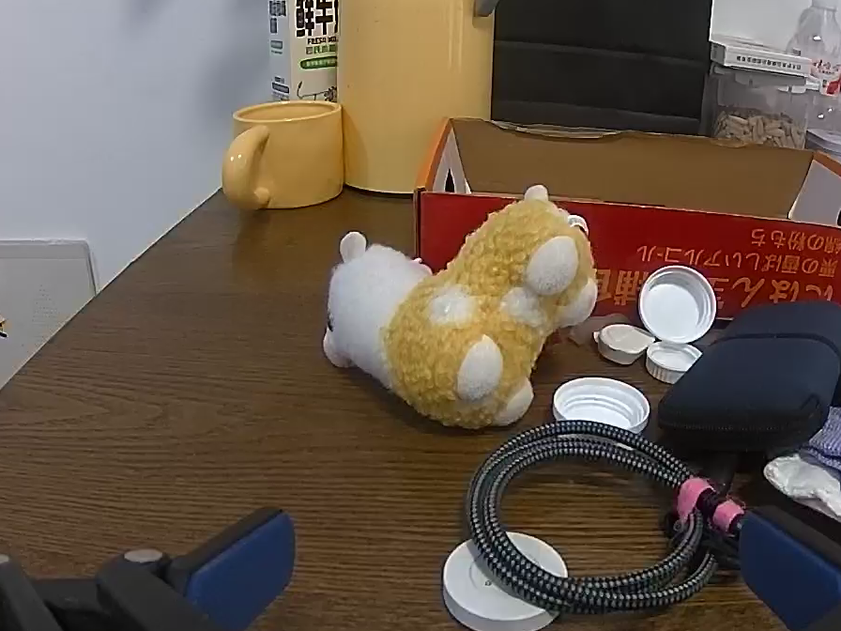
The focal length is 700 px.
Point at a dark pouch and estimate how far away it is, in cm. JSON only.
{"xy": [759, 392], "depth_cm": 27.3}
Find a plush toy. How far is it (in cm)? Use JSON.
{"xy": [452, 342], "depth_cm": 27.4}
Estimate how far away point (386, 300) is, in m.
0.309
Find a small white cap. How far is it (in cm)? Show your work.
Pixel: (603, 401)
Edges: (555, 394), (649, 409)
Apparent size = sqrt((649 - 555)^2 + (409 - 394)^2) = 95 px
Physical size ≈ 4.2 cm
Distance from the camera = focal length * physical size / apparent size = 700 * 4.2 / 95 = 30.9 cm
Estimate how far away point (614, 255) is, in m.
0.380
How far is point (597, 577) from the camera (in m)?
0.233
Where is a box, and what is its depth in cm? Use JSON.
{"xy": [775, 223], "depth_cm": 36.6}
